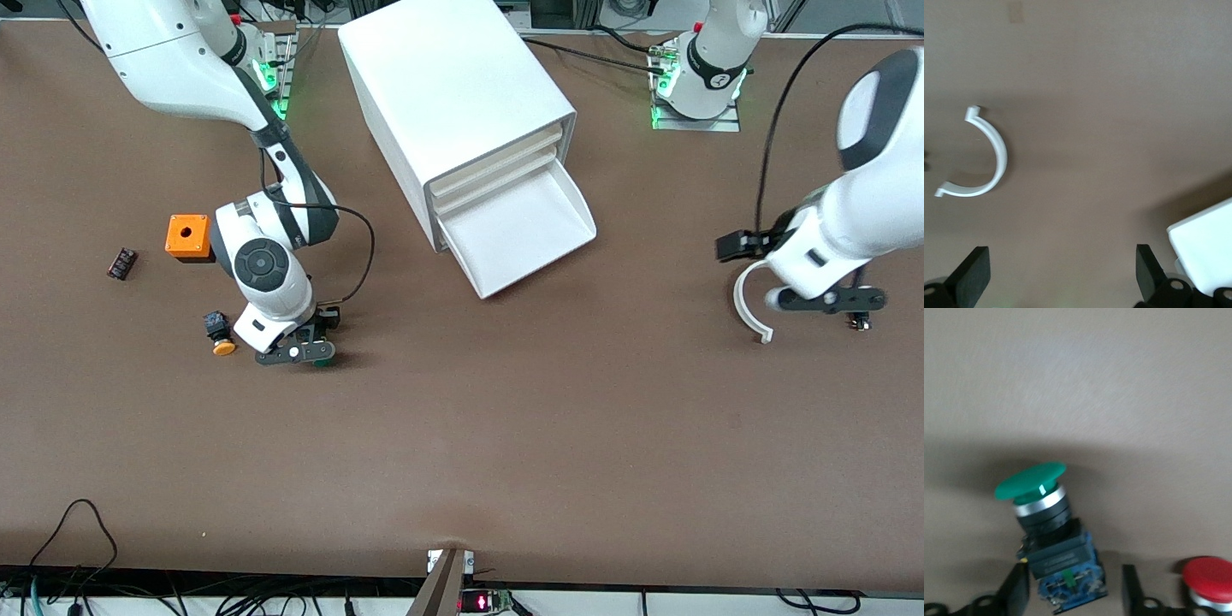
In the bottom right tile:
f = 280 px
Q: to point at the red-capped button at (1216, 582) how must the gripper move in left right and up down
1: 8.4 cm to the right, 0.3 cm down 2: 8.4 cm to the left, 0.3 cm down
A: 1
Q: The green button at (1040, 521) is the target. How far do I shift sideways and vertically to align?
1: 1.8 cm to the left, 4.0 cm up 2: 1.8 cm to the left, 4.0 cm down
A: 1
